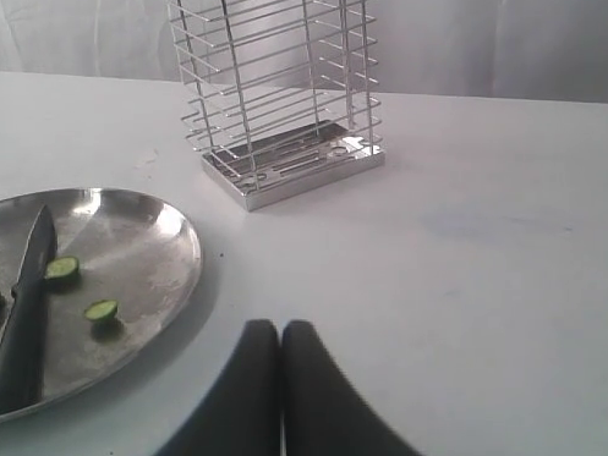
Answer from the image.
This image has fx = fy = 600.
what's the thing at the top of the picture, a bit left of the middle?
it's a metal wire rack standing on a shiny base.
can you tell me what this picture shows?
a white table with a round metal plate holding green slices and a dark utensil, a wire rack on a metal base behind it, and a dark gripper at the bottom.
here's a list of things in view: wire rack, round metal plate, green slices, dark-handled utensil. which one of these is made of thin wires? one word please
rack
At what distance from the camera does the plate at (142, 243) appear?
18.4 inches
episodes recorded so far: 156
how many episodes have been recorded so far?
156 episodes
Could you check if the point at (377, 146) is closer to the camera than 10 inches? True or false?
False
